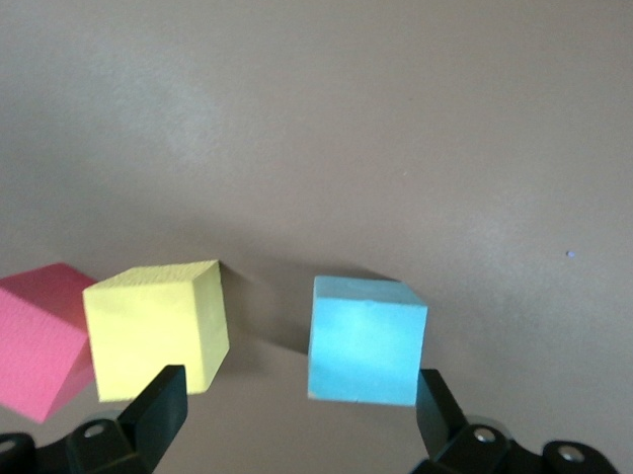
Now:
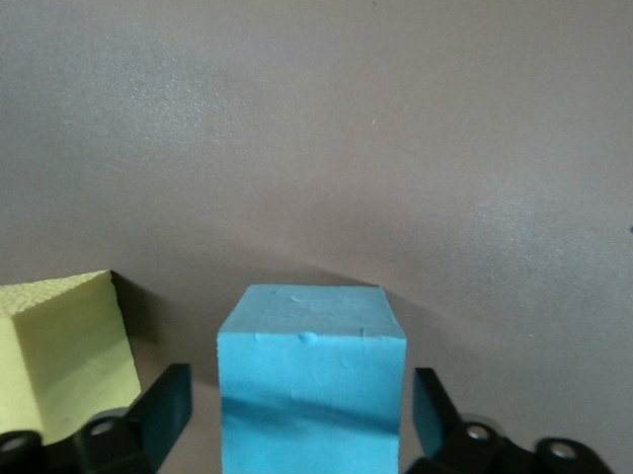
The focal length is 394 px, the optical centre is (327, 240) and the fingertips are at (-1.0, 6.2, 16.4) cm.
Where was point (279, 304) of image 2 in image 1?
[342, 286]
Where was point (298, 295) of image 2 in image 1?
[352, 282]
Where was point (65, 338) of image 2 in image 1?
[206, 300]
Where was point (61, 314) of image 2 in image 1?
[205, 284]
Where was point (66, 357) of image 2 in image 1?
[206, 312]
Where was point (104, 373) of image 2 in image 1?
[216, 329]
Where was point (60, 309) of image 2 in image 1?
[204, 281]
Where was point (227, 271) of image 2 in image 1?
[299, 266]
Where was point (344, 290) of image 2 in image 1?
[380, 282]
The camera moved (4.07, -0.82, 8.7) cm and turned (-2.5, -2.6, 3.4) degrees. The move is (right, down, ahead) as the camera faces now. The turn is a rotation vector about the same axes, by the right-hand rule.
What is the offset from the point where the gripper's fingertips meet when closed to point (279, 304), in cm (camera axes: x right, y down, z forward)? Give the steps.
Same point in image 1: (342, 286)
Lens distortion: small
Without the rotation = (342, 286) rotated by (2.5, 2.6, -3.4) degrees = (362, 267)
Shift in x = 362 - 279 = 83 px
Pixels from centre = 362 - 327 = 35 px
Depth = (focal length * move right - pixels from centre * move ahead) / shift = (394 * 4.07 - 35 * 8.7) / 83 = (1603.58 - 304.5) / 83 = 1299.08 / 83 = 15.7 cm
Right of the camera = (x - centre x) * depth / focal length = (279 - 327) * 15.7 / 394 = -1.9 cm
Down from the camera = (y - centre y) * depth / focal length = (304 - 240) * 15.7 / 394 = 2.6 cm
From the fingertips = (right, down, depth) - fingertips = (-1.9, 2.6, 15.7) - (-1.0, 6.2, 16.4) = (-0.9, -3.6, -0.7) cm
Between the fingers? no
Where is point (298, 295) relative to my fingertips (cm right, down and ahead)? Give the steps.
Same point in image 1: (352, 282)
Lens distortion: small
Without the rotation = (352, 282) rotated by (2.5, 2.6, -3.4) degrees = (372, 263)
Shift in x = 372 - 298 = 74 px
Pixels from centre = 372 - 327 = 45 px
Depth = (focal length * move right - pixels from centre * move ahead) / shift = (394 * 4.07 - 45 * 8.7) / 74 = (1603.58 - 391.5) / 74 = 1212.08 / 74 = 16.4 cm
Right of the camera = (x - centre x) * depth / focal length = (298 - 327) * 16.4 / 394 = -1.2 cm
Down from the camera = (y - centre y) * depth / focal length = (295 - 240) * 16.4 / 394 = 2.3 cm
From the fingertips = (right, down, depth) - fingertips = (-1.2, 2.3, 16.4) - (-1.0, 6.2, 16.4) = (-0.2, -3.9, 0.0) cm
Between the fingers? no
